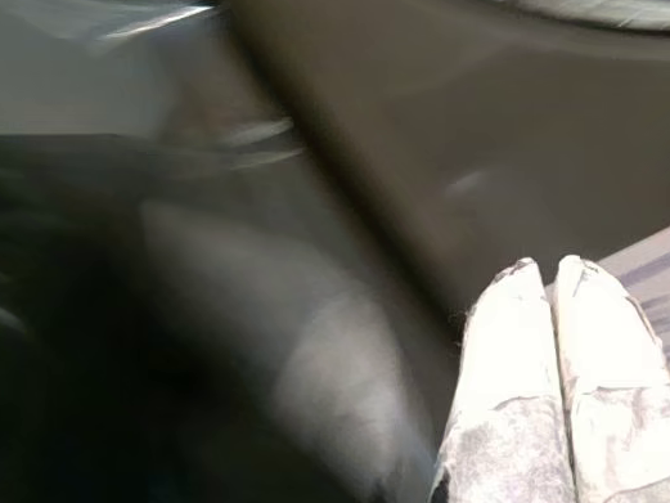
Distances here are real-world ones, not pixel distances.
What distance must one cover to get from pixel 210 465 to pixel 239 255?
0.508ft

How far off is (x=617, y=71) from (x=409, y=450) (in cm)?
27.5

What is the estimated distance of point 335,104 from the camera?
0.431 m

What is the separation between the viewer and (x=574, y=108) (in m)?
0.384

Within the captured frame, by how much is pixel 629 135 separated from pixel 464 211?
9.2 centimetres

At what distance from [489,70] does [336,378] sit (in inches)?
8.79

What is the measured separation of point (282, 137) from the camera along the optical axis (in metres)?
0.487

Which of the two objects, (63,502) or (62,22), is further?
(63,502)

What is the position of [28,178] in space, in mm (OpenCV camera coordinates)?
(-177, -42, 535)

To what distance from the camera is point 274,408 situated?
21.42 inches

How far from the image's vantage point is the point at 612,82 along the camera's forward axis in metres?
0.372

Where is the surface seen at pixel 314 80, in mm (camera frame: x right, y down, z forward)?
(-9, -84, 430)

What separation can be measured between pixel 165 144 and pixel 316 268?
109 mm

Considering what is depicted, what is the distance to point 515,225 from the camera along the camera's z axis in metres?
0.421

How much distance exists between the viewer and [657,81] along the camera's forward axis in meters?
0.365

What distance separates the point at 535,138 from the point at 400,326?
0.534 ft

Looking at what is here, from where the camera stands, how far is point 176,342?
54.6cm

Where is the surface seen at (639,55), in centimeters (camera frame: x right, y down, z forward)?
(13.4, -8.7, 36.2)

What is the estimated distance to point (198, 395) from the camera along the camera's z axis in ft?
1.822

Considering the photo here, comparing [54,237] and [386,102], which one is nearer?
[386,102]
